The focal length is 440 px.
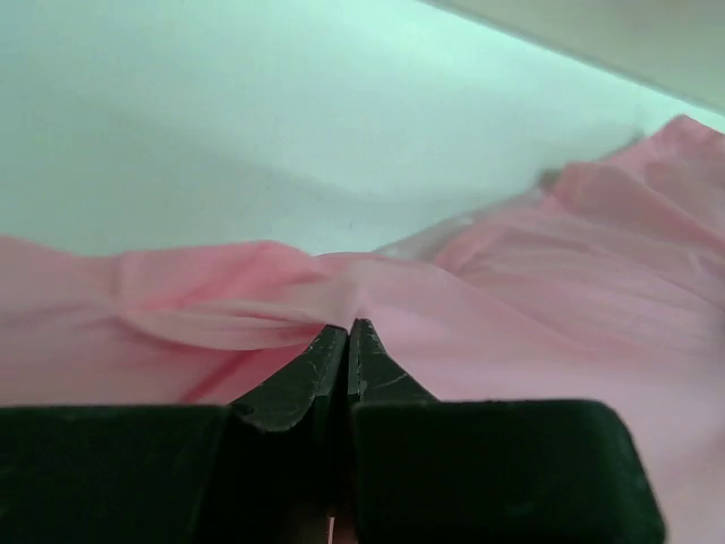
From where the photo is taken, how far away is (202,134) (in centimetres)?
33.3

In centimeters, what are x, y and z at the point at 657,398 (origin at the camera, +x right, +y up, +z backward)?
(26.1, -11.0, -38.7)

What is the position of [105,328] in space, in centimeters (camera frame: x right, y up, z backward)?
(-15.7, -3.3, -26.9)

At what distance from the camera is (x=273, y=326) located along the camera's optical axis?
28.0 centimetres

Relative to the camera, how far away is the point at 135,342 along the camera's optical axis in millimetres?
272

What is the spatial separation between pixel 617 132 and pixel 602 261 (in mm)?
184

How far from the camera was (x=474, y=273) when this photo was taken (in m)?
0.37

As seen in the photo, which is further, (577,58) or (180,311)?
(577,58)

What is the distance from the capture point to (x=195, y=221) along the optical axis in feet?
1.07

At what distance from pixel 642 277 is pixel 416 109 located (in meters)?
0.26

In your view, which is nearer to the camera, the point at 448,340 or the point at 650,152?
the point at 448,340

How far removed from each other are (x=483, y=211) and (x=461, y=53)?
15.7cm

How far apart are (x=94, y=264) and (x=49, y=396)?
83 mm

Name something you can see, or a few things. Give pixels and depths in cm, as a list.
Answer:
- pillowcase [544,261]: 38.6 cm

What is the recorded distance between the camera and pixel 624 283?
1.309 feet

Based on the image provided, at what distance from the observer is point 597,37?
1.451ft

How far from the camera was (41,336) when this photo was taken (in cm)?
26.0

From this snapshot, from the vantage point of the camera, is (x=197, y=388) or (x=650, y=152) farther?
(x=650, y=152)
